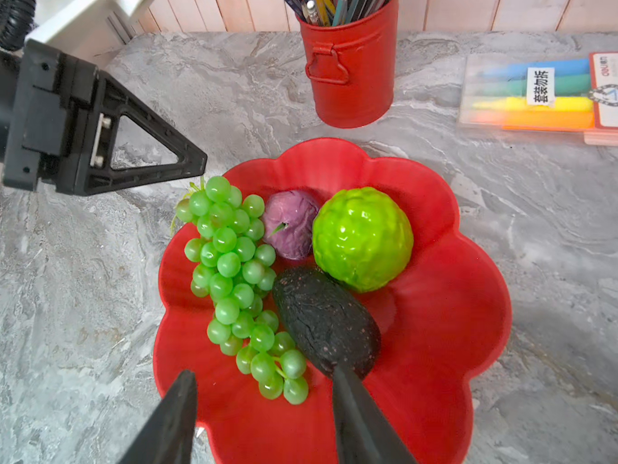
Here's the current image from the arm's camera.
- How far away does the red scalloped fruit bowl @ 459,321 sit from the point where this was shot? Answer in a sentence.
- The range from the camera to the red scalloped fruit bowl @ 459,321 is 8.6in.
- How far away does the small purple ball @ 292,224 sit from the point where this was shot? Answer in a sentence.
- The range from the camera to the small purple ball @ 292,224 is 9.8in.
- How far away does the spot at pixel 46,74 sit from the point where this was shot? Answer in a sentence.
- The range from the camera to the spot at pixel 46,74 is 4.6in.
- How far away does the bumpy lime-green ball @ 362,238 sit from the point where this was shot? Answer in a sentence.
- The range from the camera to the bumpy lime-green ball @ 362,238 is 8.5in.
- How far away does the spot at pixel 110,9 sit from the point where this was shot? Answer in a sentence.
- The range from the camera to the spot at pixel 110,9 is 6.2in.
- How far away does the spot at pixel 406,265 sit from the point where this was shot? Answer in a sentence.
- The range from the camera to the spot at pixel 406,265 is 10.2in.
